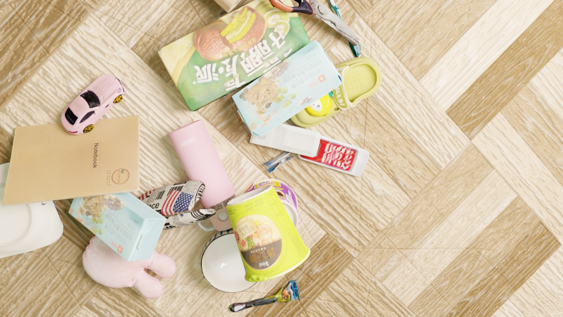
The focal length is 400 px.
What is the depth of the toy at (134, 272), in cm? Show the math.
Edges: (83, 252), (170, 277)
Actual span across the view ≈ 16.4 cm
Span in the image = √((170 - 83)² + (277 - 252)²) = 91 px
Depth = focal length × actual span / span in the image = 400 × 16.4 / 91 = 72.1 cm
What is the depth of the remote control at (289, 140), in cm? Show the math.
Edges: (251, 134), (318, 150)
Actual span across the view ≈ 12.6 cm
Span in the image = √((318 - 251)² + (150 - 134)²) = 69 px
Depth = focal length × actual span / span in the image = 400 × 12.6 / 69 = 73.0 cm
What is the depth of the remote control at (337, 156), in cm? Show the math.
Edges: (298, 155), (361, 174)
Actual span across the view ≈ 12.6 cm
Span in the image = √((361 - 298)² + (174 - 155)²) = 66 px
Depth = focal length × actual span / span in the image = 400 × 12.6 / 66 = 76.4 cm
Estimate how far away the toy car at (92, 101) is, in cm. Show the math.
Edges: (118, 78), (66, 130)
Actual span across the view ≈ 12.4 cm
Span in the image = √((118 - 66)² + (130 - 78)²) = 74 px
Depth = focal length × actual span / span in the image = 400 × 12.4 / 74 = 67.0 cm
